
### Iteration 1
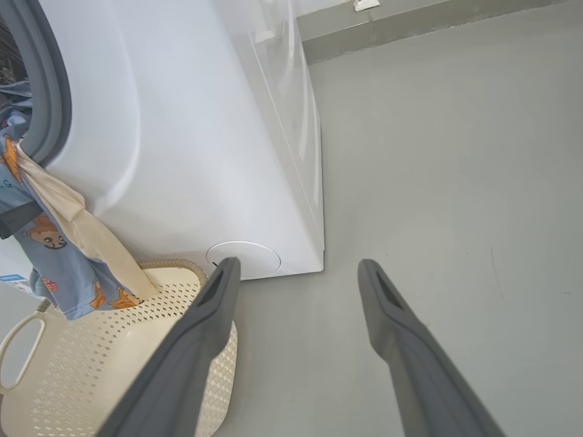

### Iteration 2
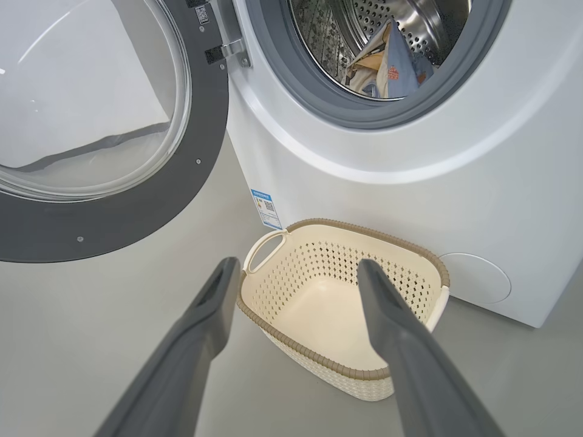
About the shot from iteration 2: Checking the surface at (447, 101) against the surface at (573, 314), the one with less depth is the surface at (447, 101).
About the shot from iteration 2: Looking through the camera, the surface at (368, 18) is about 558 mm away.
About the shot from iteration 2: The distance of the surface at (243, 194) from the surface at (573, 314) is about 728 mm.
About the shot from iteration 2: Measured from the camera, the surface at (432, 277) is 395 mm away.
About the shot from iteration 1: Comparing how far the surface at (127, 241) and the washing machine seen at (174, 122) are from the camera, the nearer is the washing machine seen at (174, 122).
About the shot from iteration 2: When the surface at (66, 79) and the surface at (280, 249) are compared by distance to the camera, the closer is the surface at (66, 79).
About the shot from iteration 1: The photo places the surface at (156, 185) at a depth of 294 mm.
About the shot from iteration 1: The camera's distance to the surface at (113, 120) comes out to 254 mm.
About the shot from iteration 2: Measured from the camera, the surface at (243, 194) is 858 mm away.
